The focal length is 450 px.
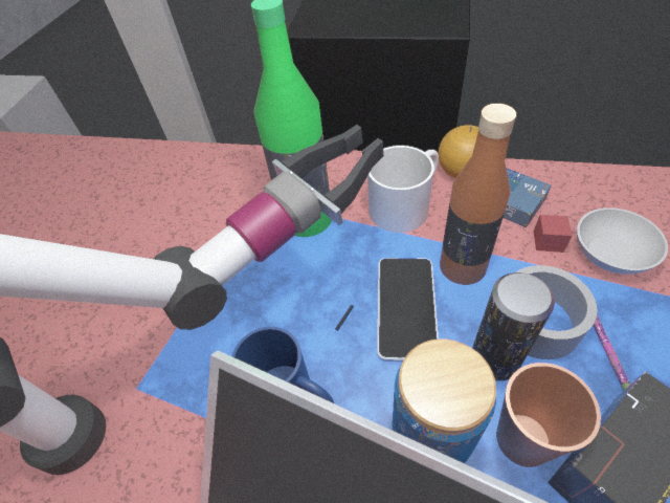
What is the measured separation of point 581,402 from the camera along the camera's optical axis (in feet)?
1.267

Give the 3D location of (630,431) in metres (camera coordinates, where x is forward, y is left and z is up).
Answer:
(0.380, -0.251, -0.152)

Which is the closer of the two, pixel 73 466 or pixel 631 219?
pixel 73 466

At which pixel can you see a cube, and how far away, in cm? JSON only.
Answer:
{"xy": [552, 233], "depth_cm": 56.5}

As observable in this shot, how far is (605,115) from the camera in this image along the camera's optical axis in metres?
2.032

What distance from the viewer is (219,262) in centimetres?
42.7

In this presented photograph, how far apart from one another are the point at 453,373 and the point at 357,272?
24.6cm

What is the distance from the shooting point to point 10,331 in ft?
1.900

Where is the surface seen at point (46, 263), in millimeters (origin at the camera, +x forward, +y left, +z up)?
(321, 207, -9)

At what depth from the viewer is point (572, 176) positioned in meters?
0.672

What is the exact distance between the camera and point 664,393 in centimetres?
39.7

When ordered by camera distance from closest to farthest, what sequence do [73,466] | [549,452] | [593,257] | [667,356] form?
[549,452] < [73,466] < [667,356] < [593,257]

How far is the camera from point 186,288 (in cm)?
40.1

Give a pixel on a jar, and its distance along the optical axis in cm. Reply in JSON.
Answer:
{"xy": [444, 397], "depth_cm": 35.6}

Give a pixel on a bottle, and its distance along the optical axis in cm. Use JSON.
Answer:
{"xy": [478, 200], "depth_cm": 45.7}

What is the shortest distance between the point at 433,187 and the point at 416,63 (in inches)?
36.23

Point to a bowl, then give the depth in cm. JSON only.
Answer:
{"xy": [621, 241], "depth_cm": 58.5}

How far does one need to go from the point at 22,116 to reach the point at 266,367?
61.47 inches

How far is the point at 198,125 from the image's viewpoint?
182.5cm

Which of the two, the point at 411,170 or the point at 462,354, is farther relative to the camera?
the point at 411,170

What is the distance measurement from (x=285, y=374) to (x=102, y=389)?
21.5cm
